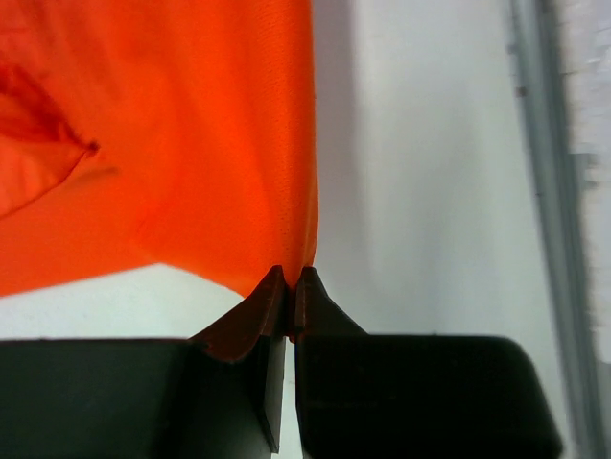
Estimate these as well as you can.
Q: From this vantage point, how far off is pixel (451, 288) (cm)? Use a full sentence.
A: The estimated depth of pixel (451, 288) from the camera is 25.1 cm.
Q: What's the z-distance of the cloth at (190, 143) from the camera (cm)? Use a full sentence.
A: Looking through the camera, the cloth at (190, 143) is about 22.2 cm away.
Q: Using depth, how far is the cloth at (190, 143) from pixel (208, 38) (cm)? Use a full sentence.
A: From the cloth at (190, 143) to pixel (208, 38) it is 6.0 cm.
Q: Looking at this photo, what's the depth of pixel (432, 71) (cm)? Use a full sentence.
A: Relative to the camera, pixel (432, 71) sits at a depth of 21.5 cm.
